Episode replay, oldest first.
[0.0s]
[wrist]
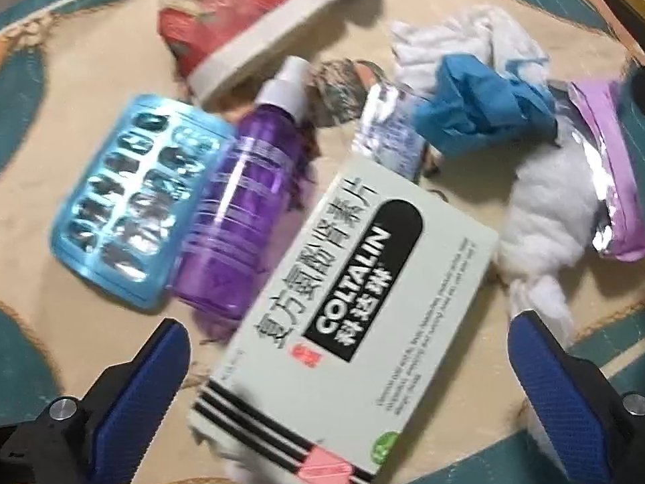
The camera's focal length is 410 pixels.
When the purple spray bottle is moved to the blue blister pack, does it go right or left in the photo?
left
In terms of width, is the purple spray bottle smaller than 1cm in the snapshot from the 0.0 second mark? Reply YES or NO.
NO
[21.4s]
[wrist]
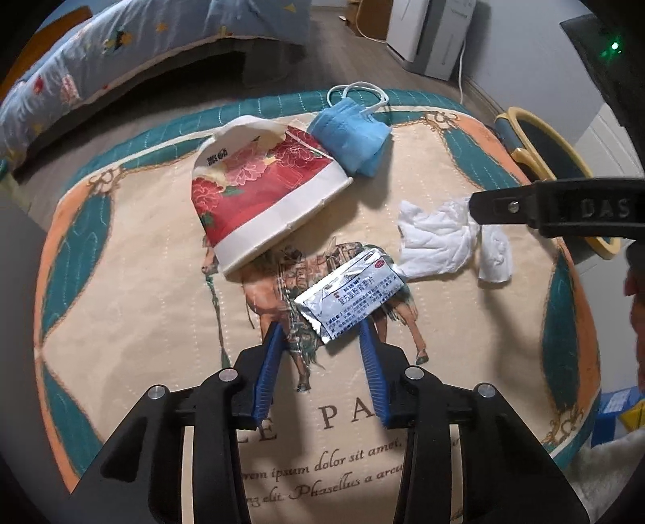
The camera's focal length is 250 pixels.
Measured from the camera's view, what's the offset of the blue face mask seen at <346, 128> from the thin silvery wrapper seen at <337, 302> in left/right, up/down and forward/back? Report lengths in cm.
right: 0.7 / up: 10.3 / forward: 1.3
